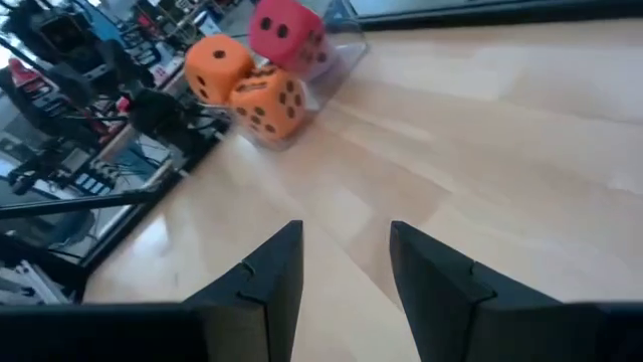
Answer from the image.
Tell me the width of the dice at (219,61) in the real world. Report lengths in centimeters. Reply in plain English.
Maybe 8.4cm.

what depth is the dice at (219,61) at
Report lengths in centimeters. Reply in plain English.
About 46.2cm.

